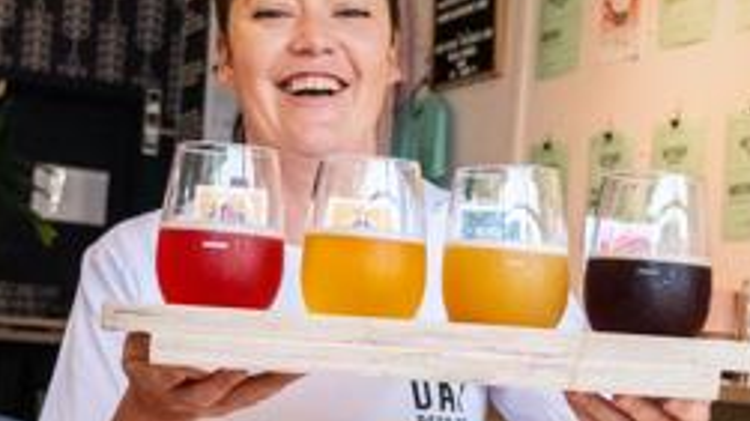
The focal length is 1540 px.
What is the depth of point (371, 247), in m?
1.287
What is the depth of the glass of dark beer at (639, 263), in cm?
131.6
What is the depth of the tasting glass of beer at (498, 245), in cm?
128.9
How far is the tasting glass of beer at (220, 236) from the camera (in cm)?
129.0
